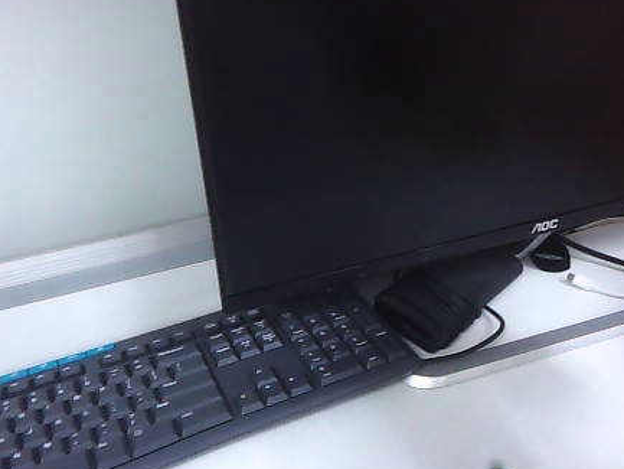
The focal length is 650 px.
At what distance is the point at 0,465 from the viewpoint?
432 mm

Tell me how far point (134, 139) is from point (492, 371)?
33.5 centimetres

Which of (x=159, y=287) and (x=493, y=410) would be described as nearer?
(x=493, y=410)

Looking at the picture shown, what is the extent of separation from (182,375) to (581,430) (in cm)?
29.4

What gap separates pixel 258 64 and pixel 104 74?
0.140 meters

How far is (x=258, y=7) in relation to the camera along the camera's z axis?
37.5 cm

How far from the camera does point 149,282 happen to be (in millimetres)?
541

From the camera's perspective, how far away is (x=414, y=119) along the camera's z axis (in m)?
0.448

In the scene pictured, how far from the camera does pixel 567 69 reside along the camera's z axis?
473mm

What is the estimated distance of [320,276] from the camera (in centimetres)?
48.8

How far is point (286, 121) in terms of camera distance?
16.37 inches

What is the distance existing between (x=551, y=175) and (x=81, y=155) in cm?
36.1

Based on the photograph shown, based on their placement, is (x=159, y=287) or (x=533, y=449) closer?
(x=533, y=449)

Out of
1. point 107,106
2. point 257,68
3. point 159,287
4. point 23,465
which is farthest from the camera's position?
point 159,287

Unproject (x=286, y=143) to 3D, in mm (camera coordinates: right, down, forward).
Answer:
(-17, -59, 423)

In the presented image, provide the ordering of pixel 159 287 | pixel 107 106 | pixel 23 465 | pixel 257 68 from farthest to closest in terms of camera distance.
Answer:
pixel 159 287 > pixel 107 106 > pixel 23 465 > pixel 257 68

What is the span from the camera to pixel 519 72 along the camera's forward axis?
1.510 ft

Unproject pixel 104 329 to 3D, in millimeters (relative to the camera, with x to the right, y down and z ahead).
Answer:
(-173, 79, 542)

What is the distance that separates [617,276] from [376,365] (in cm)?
27.5

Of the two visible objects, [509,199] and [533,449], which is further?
[509,199]

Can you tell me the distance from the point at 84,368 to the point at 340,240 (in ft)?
0.749

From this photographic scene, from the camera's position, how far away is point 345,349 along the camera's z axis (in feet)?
1.697

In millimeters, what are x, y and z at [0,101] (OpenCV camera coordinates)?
(-215, -92, 450)
